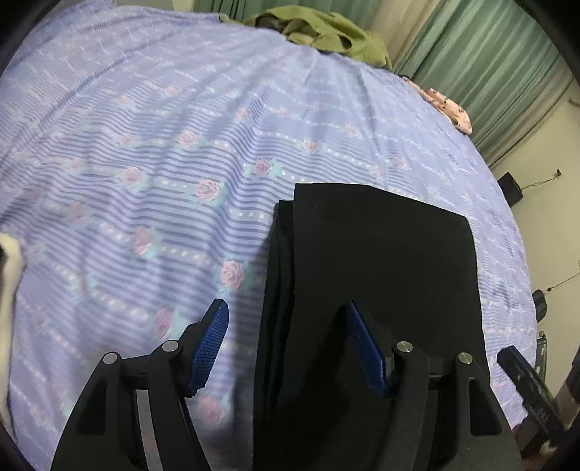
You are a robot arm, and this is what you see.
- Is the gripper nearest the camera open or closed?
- It is open.
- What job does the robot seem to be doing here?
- Folding a piece of clothing.
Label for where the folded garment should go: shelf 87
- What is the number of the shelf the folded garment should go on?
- Shelf 87
- Give me the depth of the purple floral bedsheet located at (144, 144). Measure in cm. Reply in plain English.
- The purple floral bedsheet located at (144, 144) appears at a camera distance of 16.5 centimeters.
- Depth estimate for the black pants located at (381, 261), please. Measure in cm. Reply in plain English.
- The black pants located at (381, 261) appear at a camera distance of 14.7 centimeters.
- How long would a straight line from the purple floral bedsheet located at (144, 144) to the black pants located at (381, 261) be (cm)? Reply in plain English.
- The real-world distance between the purple floral bedsheet located at (144, 144) and the black pants located at (381, 261) is approximately 22.9 centimeters.
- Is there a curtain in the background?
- Yes, a green one.
